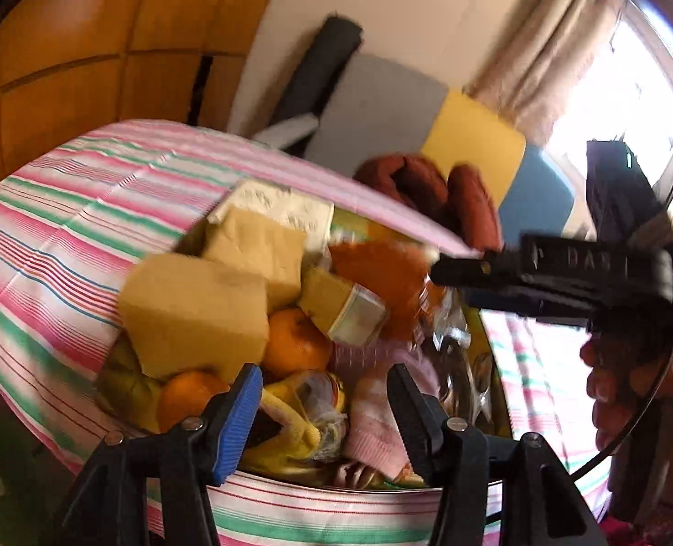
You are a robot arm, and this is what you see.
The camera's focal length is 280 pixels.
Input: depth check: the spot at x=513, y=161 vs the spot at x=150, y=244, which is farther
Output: the spot at x=513, y=161
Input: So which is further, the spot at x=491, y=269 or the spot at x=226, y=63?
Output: the spot at x=226, y=63
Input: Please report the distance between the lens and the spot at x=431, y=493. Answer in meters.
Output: around 0.152 metres
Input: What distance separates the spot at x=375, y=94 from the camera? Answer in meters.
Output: around 0.836 metres
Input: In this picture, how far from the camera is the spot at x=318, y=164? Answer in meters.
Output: around 0.973 metres
